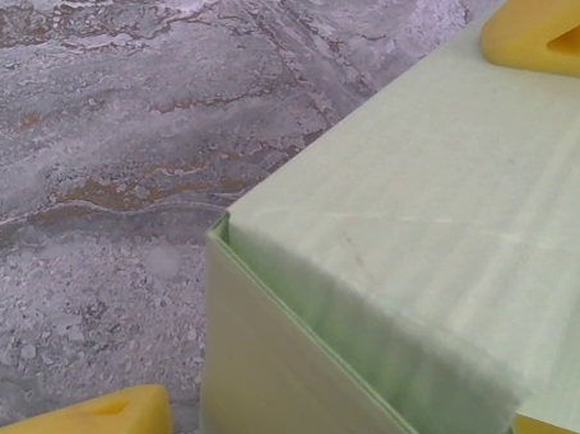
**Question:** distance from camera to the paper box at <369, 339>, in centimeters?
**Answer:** Roughly 5.3 centimeters from the viewpoint.

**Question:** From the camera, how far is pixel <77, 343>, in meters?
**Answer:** Its depth is about 0.141 meters.

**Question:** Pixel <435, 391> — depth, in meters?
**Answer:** 0.050 meters or so.

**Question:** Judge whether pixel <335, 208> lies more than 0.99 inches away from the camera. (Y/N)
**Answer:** Y

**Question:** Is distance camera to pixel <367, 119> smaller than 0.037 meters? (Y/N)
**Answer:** N

